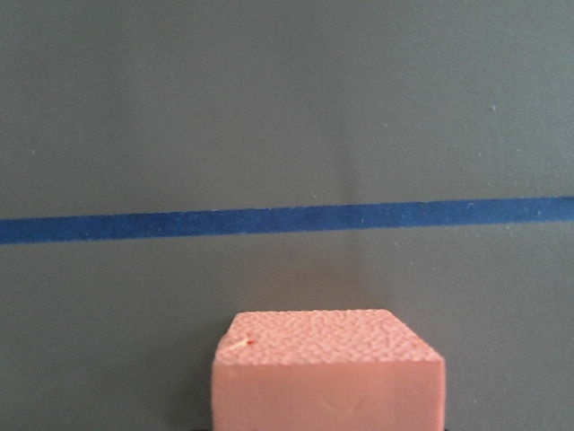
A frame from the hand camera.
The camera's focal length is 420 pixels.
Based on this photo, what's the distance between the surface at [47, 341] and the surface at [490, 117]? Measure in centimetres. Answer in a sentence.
A straight line from the surface at [47, 341] to the surface at [490, 117] would be 19.7 cm long.

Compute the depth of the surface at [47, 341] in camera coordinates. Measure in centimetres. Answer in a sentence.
From the viewpoint of this photo, the surface at [47, 341] is 16.3 cm away.

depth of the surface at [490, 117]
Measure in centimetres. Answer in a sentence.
By my estimate, the surface at [490, 117] is 16.7 cm from the camera.

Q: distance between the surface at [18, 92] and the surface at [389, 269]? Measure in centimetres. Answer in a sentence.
As the crow flies, the surface at [18, 92] to the surface at [389, 269] is 16.3 cm.

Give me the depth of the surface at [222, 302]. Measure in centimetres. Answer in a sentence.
The distance between the lens and the surface at [222, 302] is 16.4 cm.

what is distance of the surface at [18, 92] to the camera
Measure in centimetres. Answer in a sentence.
The z-distance from the camera to the surface at [18, 92] is 16.4 cm.

